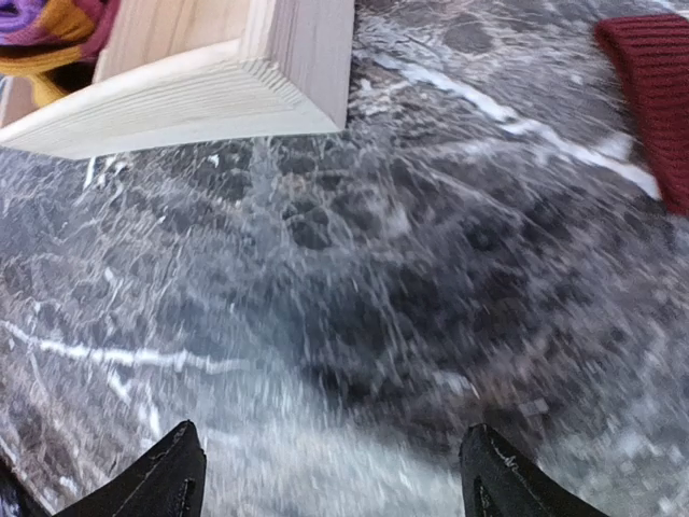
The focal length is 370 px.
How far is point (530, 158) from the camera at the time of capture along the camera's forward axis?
3.82 inches

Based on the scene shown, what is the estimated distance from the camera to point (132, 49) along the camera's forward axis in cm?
11.1

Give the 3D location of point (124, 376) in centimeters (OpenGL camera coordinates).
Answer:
(-10.3, -5.7, -15.5)

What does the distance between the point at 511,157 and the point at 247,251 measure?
0.093m

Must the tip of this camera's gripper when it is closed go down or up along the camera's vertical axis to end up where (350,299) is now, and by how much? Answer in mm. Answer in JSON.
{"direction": "up", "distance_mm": 39}

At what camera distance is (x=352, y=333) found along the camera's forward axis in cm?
11.6

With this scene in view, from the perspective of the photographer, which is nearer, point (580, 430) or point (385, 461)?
point (580, 430)

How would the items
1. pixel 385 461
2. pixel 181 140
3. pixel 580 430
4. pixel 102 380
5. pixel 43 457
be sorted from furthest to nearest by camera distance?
pixel 43 457 > pixel 102 380 > pixel 181 140 > pixel 385 461 > pixel 580 430

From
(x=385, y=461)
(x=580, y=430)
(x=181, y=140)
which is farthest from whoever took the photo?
(x=181, y=140)

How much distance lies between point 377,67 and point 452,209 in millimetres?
54

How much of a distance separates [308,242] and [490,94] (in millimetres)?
76

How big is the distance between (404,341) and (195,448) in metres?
0.070

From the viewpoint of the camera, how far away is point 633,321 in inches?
3.38

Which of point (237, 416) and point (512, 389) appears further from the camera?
point (237, 416)

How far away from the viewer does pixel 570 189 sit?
0.305 ft

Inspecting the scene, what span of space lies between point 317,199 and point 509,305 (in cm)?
6.9

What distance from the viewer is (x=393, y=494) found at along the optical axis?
0.111 m

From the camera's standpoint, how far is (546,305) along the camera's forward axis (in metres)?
0.096

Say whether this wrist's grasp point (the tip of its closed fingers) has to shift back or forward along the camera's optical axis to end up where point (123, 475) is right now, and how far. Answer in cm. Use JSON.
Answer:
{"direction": "back", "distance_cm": 3.1}

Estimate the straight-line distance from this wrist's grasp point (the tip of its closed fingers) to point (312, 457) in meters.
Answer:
0.035

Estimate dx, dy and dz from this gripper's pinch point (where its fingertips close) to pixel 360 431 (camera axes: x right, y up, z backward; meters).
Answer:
(0.008, -0.006, -0.022)

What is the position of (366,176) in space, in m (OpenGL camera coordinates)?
(0.010, 0.026, -0.114)

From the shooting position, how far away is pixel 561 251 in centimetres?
9.4

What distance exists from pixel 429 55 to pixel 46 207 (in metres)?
0.227

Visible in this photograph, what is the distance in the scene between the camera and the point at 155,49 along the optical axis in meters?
0.121

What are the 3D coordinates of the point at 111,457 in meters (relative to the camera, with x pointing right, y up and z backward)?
(-0.128, -0.113, -0.164)

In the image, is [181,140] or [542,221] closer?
[542,221]
